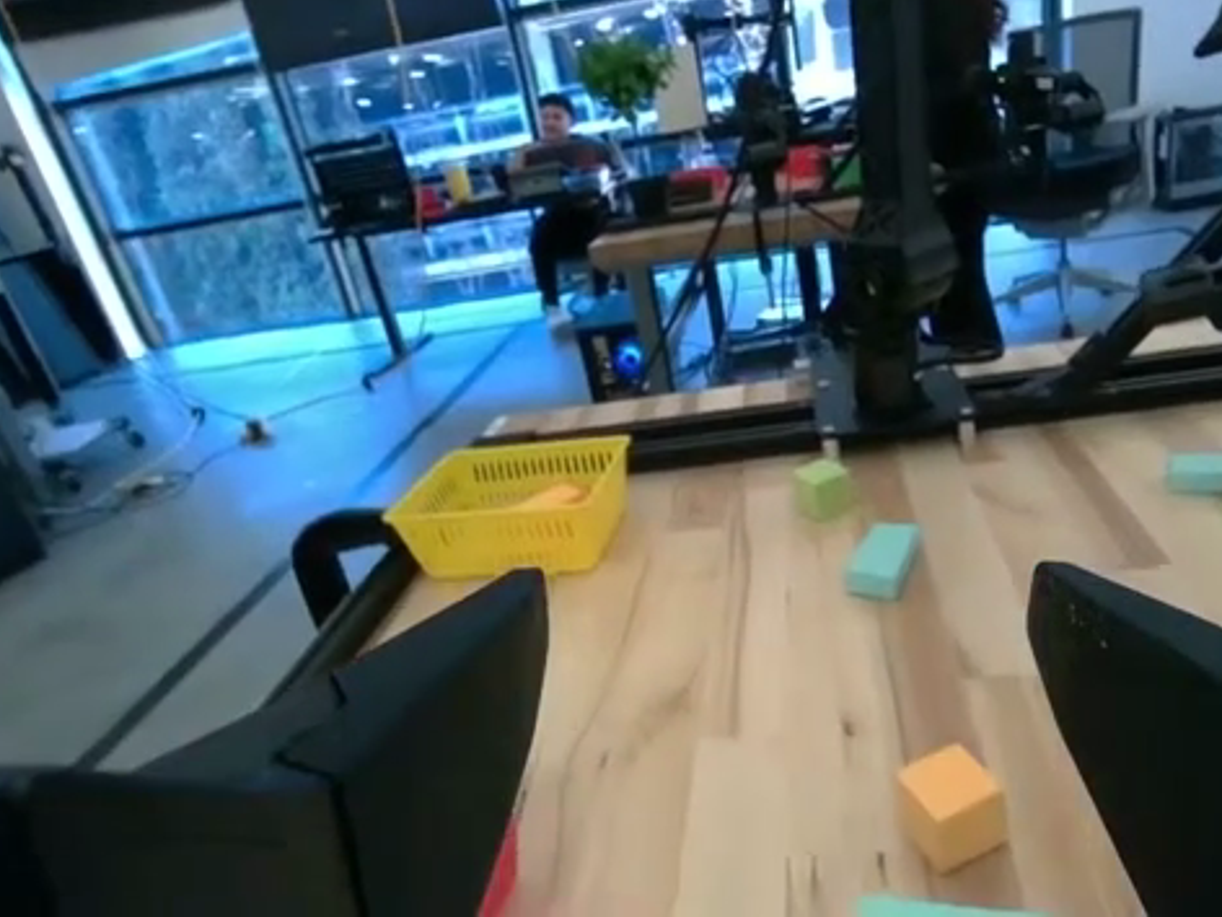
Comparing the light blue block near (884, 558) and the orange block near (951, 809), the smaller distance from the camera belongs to the orange block.
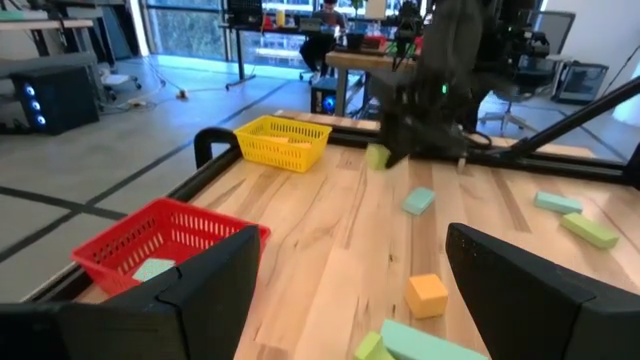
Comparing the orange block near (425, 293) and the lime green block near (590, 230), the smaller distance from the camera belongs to the orange block.
